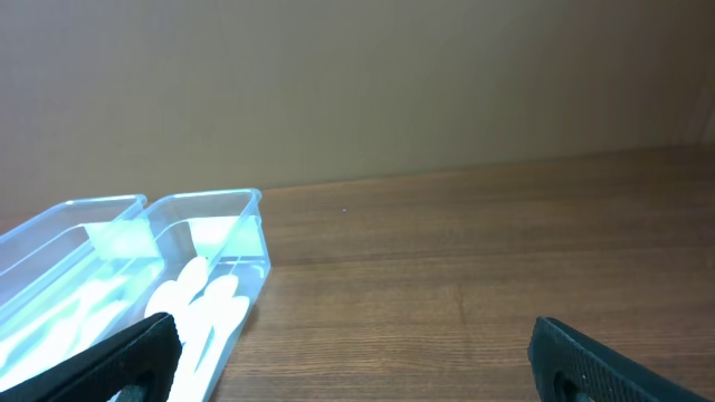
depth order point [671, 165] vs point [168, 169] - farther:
Point [168, 169].
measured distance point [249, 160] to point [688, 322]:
59.4 centimeters.
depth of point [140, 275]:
44.6 centimeters.
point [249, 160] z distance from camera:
63.4 centimeters.
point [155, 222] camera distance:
42.7 centimeters.
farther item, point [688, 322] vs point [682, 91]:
Point [682, 91].
